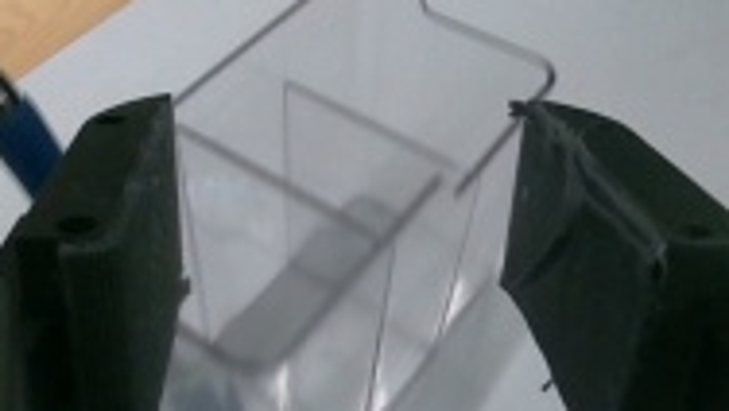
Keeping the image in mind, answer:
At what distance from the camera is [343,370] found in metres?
0.191

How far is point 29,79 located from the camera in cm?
34.1

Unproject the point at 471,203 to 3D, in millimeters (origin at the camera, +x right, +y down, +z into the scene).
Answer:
(25, 0, 208)

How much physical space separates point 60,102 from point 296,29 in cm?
15.7

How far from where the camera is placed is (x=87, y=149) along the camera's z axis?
10.0 centimetres

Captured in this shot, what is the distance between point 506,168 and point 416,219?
53 mm

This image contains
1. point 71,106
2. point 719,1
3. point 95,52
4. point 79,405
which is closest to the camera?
point 79,405

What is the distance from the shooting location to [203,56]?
0.359 metres

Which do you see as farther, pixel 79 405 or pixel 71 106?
pixel 71 106

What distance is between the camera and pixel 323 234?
0.609 feet

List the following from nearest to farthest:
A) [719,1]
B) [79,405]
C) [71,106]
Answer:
[79,405]
[71,106]
[719,1]

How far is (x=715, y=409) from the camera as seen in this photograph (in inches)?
3.43

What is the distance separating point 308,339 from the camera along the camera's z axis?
0.498 feet

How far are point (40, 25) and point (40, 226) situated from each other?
35.0 centimetres

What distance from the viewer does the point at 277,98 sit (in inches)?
8.77

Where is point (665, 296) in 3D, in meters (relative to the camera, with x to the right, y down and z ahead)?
(0.029, 0.009, 0.086)

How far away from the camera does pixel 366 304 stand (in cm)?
17.6

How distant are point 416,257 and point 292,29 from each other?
6.9cm

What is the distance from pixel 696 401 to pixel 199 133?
0.130 meters

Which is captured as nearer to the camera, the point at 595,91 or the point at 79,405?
the point at 79,405

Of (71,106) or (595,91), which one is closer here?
(71,106)

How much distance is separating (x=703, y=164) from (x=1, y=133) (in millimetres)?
266

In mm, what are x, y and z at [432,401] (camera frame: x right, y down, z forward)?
(20, 59, 254)
